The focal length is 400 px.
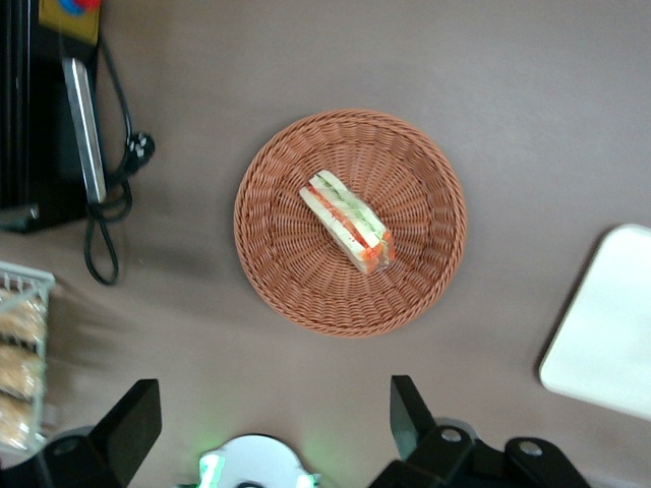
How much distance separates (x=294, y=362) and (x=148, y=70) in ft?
1.494

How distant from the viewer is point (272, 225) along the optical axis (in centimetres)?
53.9

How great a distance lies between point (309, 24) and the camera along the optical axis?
1.588 feet

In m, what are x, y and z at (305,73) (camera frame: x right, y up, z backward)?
(-0.029, 0.223, -0.499)

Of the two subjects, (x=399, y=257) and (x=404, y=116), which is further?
(x=399, y=257)

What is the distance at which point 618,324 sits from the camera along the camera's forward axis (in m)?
0.569

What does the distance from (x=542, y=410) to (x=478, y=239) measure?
303mm

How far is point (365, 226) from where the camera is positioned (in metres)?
0.433

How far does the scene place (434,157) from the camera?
0.467 metres

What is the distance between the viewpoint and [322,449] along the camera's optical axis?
2.128ft

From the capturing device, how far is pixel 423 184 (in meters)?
0.512

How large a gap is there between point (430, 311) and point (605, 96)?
0.357 meters

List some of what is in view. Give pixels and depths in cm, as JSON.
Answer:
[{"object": "cream tray", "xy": [609, 337], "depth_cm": 57.5}, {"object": "sandwich", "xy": [345, 221], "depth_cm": 44.8}, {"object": "round reddish-brown basket", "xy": [294, 276], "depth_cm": 55.5}]

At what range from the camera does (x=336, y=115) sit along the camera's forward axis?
1.523 feet

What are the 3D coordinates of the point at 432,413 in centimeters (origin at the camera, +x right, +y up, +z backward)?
(16.6, -26.1, -62.3)

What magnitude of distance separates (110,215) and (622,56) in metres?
0.697

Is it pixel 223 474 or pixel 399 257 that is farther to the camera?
pixel 223 474

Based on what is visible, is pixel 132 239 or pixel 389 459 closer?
pixel 132 239
